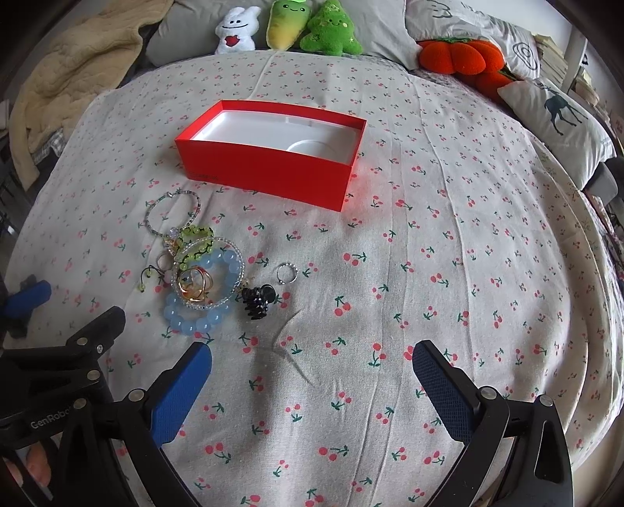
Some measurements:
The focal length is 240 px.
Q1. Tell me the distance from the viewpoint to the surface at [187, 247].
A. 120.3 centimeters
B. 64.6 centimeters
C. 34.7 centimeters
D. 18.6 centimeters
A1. D. 18.6 centimeters

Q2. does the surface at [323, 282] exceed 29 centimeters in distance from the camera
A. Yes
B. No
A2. B. No

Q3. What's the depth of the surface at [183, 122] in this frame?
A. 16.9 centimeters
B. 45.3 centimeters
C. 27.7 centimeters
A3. C. 27.7 centimeters

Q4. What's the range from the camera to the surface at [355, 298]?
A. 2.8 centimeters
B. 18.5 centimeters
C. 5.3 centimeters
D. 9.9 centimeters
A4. B. 18.5 centimeters

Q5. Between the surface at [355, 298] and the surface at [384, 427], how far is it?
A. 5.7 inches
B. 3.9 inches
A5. B. 3.9 inches

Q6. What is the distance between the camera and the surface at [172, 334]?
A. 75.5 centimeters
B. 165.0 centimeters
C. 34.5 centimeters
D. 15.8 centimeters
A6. D. 15.8 centimeters

